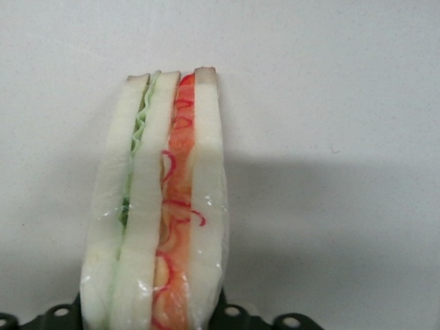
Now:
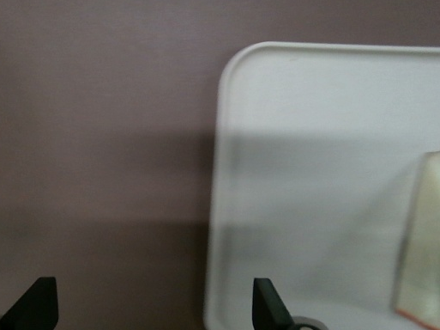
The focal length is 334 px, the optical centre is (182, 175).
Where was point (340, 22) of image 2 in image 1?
out of view
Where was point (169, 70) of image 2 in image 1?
out of view
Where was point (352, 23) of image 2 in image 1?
out of view
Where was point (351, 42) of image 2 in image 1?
out of view
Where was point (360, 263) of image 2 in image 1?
[66, 249]
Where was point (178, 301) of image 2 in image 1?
out of view
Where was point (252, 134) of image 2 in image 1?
out of view
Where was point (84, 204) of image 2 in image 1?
out of view
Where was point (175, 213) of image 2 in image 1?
out of view
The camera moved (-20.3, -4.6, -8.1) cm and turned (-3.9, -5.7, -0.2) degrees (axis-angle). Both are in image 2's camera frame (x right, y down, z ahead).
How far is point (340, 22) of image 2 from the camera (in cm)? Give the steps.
In image 1: out of view, so can't triangulate
Depth ≈ 24.1 cm
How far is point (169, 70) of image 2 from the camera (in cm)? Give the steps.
In image 1: out of view, so can't triangulate
Depth ≈ 25.9 cm
